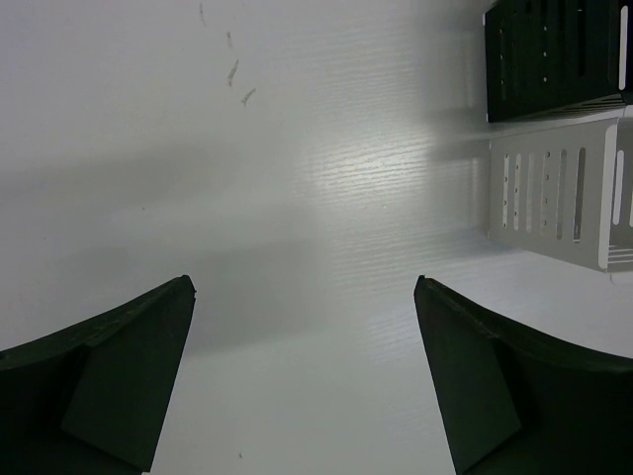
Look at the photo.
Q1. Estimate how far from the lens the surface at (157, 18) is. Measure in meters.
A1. about 0.24 meters

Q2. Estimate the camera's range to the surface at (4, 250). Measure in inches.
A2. about 10 inches

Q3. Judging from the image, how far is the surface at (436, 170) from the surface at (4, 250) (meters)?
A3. about 0.30 meters

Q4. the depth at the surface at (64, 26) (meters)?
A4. about 0.23 meters

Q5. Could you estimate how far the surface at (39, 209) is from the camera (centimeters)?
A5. about 25 centimeters

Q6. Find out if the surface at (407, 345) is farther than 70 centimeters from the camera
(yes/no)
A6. no

